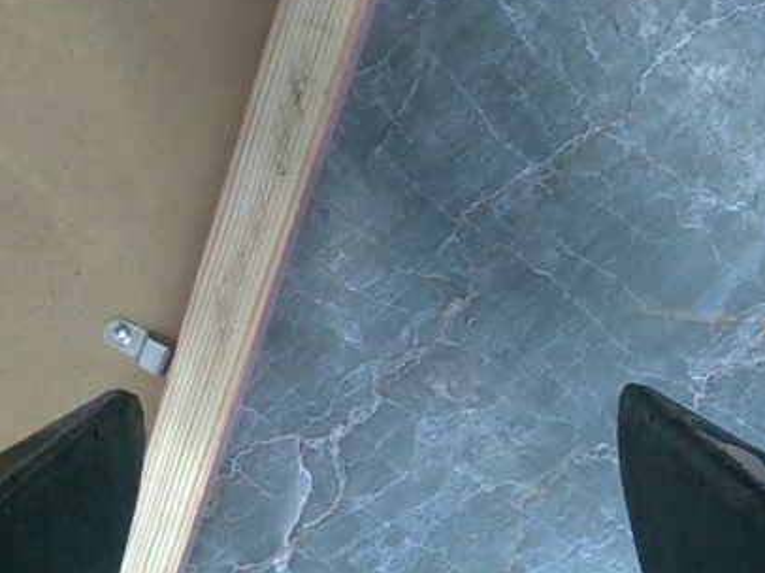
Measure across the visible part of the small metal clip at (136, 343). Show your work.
Actual span ~ 1.7 cm
Edge pixels: (108, 324), (169, 365)
Apparent span = sqrt((169 - 108)**2 + (365 - 324)**2) = 73 px
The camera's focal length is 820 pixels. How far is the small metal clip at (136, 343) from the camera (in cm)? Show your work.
Depth = focal length * actual span / apparent span = 820 * 1.7 / 73 = 19.1 cm
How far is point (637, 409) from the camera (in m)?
0.136
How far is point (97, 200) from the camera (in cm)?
17.6
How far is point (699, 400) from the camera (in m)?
0.186
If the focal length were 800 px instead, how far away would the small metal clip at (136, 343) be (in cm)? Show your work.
Depth = focal length * actual span / apparent span = 800 * 1.7 / 73 = 18.6 cm
